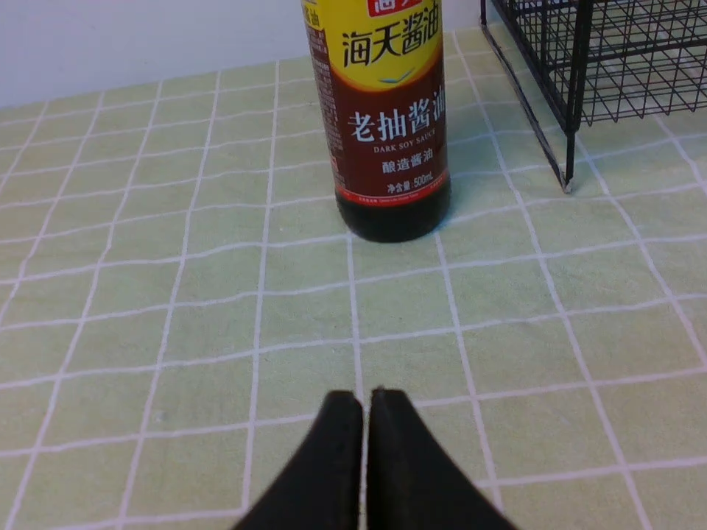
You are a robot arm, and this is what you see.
Operator: What is the direct line distance between the point at (138, 364) and the rack at (568, 111)? (Unit: centimeters) Answer in JSON.
Robot: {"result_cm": 25.1}
Operator: Work out which of the soy bottle at (392, 133) and the point at (77, 67) is closer to the camera. Answer in JSON.
Robot: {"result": "soy bottle at (392, 133)"}
Operator: Check whether the distance from the camera to the rack at (568, 111) is below 58 cm. Answer in JSON.
Robot: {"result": true}
Operator: Tell me how far into the scene the point at (138, 364) sits, measured from the camera. (Unit: centimeters) Answer in JSON.
Robot: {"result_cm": 31.8}
